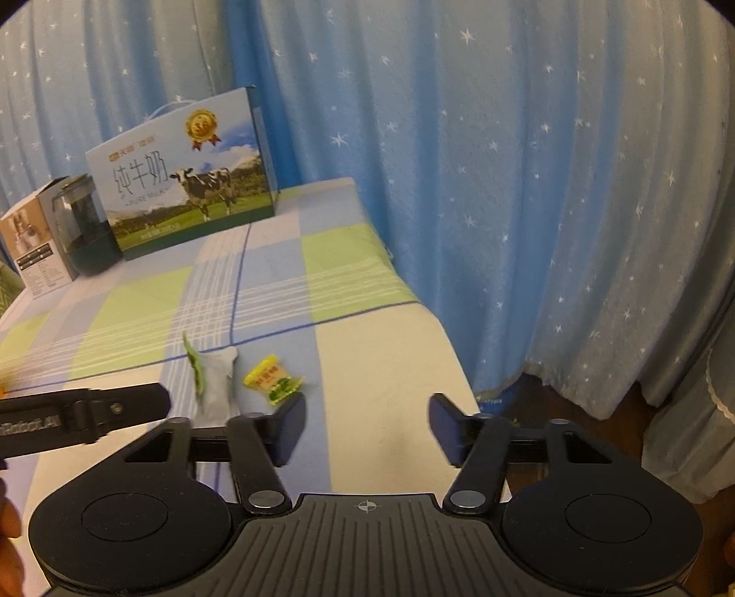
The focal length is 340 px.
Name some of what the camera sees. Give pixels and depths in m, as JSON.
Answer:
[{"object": "blue curtain", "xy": [528, 184], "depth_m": 0.605}]

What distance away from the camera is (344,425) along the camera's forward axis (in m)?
0.213

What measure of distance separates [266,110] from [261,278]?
15.81 inches

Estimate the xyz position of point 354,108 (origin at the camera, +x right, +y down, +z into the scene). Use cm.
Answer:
(-2.3, -38.1, 54.2)

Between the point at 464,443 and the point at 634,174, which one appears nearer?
the point at 464,443

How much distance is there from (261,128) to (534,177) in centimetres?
52.2

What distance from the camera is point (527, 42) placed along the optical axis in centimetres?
41.2

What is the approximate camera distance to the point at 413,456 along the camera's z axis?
0.190m

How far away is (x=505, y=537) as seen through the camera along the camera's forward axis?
45 millimetres

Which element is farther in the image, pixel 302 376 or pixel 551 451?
pixel 302 376

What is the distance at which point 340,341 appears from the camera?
0.270 m

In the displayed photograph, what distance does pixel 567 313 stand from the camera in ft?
2.786

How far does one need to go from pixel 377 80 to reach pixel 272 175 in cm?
25.2

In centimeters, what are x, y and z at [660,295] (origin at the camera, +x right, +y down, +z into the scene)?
(70.3, -5.2, 59.9)

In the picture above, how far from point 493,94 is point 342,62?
0.273m

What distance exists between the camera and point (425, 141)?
569 mm

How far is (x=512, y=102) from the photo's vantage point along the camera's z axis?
48.3 centimetres

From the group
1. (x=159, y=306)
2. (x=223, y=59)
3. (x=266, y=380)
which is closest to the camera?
(x=266, y=380)
